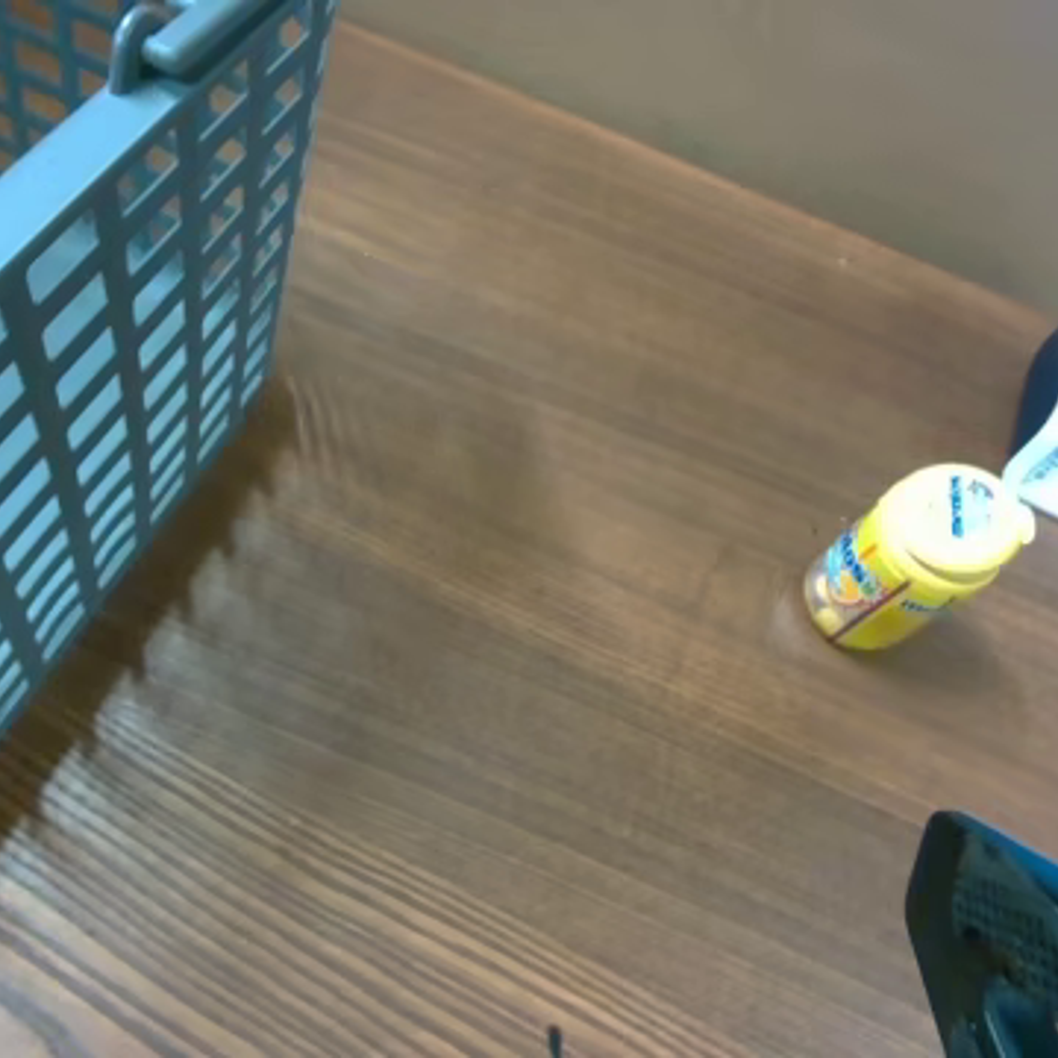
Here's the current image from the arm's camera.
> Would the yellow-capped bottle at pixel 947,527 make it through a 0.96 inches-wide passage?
no
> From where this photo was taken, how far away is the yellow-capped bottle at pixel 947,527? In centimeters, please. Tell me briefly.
From the lens, the yellow-capped bottle at pixel 947,527 is about 40.4 centimeters away.
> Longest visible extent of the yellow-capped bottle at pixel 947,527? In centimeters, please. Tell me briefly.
The longest measurement of the yellow-capped bottle at pixel 947,527 is around 10.6 centimeters.
